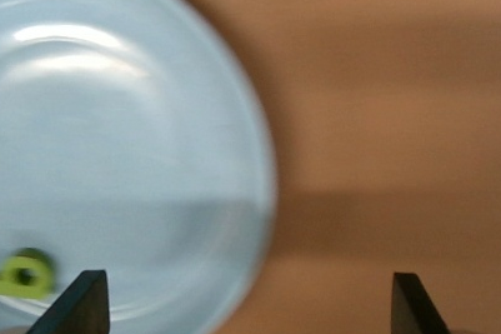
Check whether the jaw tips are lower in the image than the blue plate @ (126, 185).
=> Yes.
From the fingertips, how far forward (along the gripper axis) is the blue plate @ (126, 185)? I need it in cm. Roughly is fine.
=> 7 cm.
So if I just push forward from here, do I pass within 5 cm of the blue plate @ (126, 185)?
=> No.
